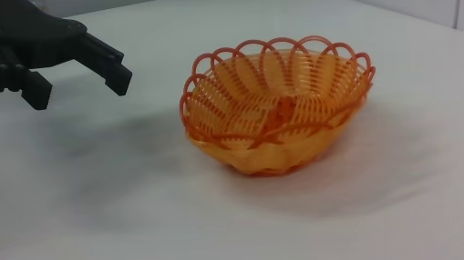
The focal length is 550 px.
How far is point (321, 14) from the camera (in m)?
0.771
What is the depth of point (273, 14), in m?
0.797
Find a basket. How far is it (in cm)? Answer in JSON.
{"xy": [268, 105], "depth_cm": 46.7}
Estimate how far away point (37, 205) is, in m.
0.389
